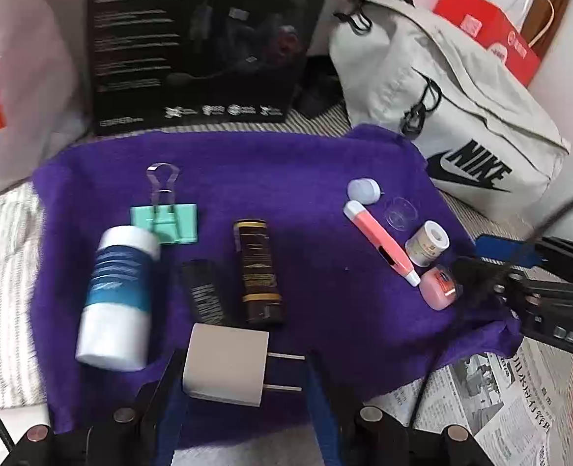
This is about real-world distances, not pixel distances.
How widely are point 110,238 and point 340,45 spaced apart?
0.325m

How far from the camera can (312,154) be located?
0.266 metres

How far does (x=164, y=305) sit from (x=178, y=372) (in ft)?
0.278

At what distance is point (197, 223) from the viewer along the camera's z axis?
20.8 cm

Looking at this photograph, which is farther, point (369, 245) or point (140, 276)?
point (369, 245)

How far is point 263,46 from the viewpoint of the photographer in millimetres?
247

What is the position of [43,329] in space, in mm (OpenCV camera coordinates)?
(-117, 42, 105)

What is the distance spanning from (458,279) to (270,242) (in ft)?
0.440

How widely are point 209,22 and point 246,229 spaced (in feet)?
0.606

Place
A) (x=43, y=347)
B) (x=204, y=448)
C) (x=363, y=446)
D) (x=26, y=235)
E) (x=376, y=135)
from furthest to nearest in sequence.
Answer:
(x=376, y=135)
(x=26, y=235)
(x=204, y=448)
(x=43, y=347)
(x=363, y=446)

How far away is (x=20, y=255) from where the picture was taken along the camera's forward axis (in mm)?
155

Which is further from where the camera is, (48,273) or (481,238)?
(481,238)

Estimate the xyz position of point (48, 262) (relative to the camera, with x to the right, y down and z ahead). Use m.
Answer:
(-0.130, 0.011, 0.129)

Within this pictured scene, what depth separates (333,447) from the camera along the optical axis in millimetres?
65

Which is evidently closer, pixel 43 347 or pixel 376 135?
pixel 43 347

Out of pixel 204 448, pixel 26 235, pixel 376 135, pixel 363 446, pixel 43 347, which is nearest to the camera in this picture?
pixel 363 446

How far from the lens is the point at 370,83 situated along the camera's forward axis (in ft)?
0.973

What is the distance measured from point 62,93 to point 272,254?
224mm

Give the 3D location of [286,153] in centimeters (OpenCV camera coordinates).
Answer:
(0.1, -6.9, 25.6)

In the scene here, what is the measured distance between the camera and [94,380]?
11.7cm

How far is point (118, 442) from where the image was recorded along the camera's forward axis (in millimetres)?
52

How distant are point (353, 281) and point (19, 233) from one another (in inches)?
10.25

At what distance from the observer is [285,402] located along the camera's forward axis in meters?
0.150
